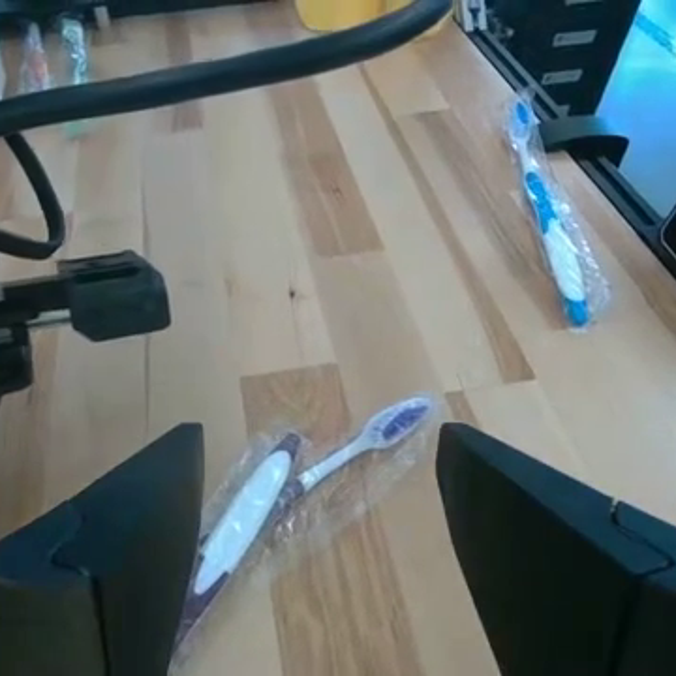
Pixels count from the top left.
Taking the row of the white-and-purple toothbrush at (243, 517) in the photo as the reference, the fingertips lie above it.
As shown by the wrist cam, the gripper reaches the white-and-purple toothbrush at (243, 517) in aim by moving down.
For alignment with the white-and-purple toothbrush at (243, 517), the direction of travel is left.
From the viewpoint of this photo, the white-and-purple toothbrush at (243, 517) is 225 millimetres away.
